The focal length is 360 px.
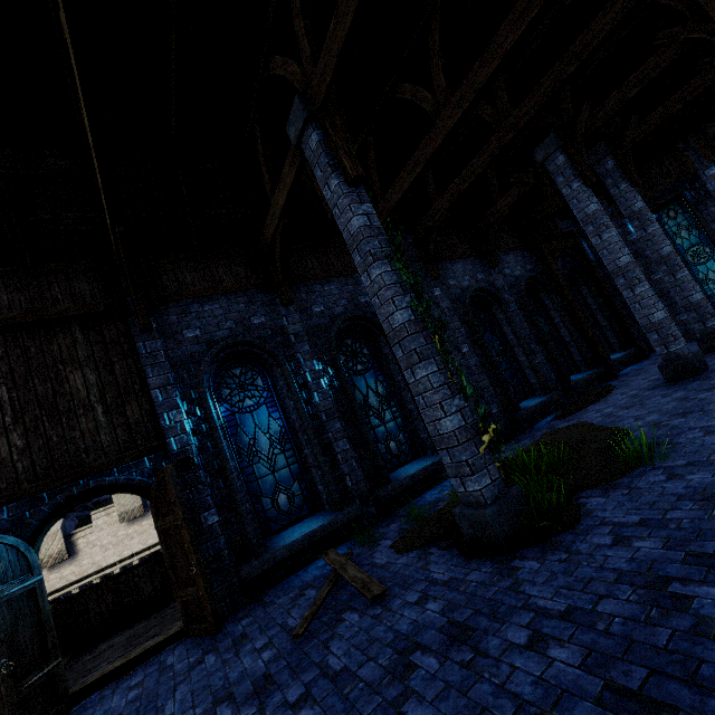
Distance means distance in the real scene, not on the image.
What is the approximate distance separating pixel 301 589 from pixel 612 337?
15330mm

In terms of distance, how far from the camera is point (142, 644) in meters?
6.41

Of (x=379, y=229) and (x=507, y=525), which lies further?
(x=379, y=229)

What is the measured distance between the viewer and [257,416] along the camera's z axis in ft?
25.6

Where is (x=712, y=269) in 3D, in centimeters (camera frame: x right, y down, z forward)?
(1380, -341, 1391)

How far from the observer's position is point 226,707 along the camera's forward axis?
11.6 feet

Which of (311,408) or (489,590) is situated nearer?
(489,590)

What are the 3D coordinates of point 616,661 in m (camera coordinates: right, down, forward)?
(1.66, 1.96, 2.30)

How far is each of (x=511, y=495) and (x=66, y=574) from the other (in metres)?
26.4

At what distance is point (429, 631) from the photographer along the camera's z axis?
3.38 m

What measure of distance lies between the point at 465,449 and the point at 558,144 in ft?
31.4

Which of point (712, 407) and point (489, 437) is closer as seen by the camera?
point (489, 437)

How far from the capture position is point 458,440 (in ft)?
15.2

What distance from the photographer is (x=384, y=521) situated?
7602mm

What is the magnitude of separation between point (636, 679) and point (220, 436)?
625cm

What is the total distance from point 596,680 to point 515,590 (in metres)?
1.24

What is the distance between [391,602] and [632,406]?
295 inches

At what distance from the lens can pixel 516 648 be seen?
2.75m

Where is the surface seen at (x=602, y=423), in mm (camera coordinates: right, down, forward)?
(5418, 1469, 7898)

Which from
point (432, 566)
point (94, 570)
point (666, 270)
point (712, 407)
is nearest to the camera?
point (432, 566)

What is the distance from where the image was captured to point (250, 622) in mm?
5332

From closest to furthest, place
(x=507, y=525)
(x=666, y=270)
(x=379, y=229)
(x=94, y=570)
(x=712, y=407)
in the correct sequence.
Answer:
(x=507, y=525) < (x=379, y=229) < (x=712, y=407) < (x=666, y=270) < (x=94, y=570)

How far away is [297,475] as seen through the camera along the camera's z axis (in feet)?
25.4
